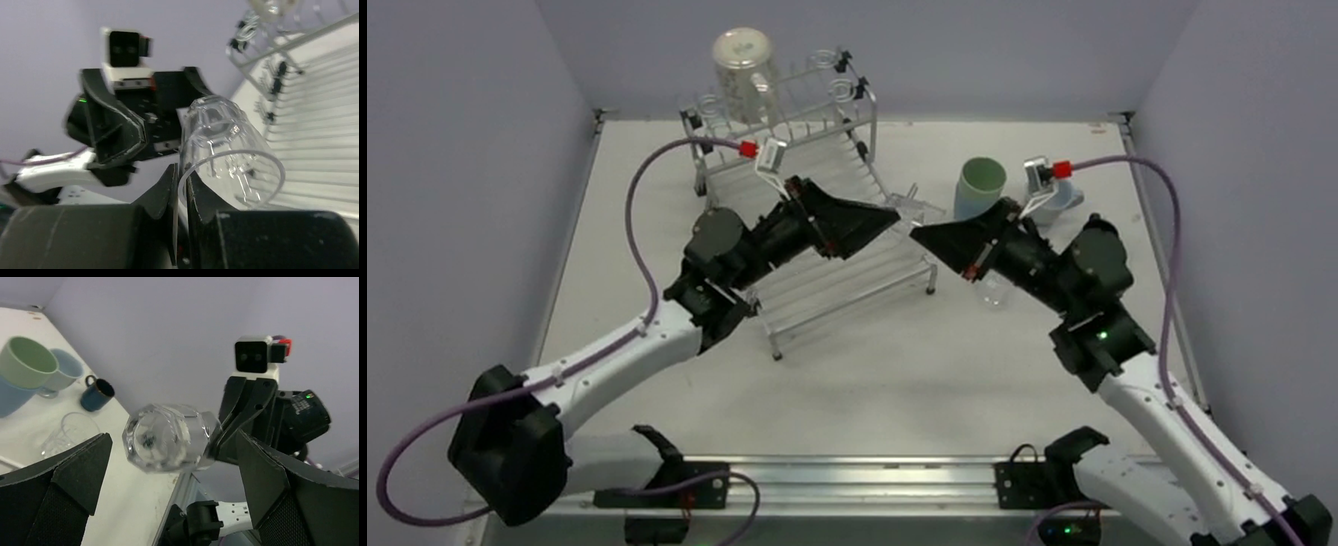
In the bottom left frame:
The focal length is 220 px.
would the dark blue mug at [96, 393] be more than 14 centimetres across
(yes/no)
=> No.
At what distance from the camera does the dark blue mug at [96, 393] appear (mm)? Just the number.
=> 562
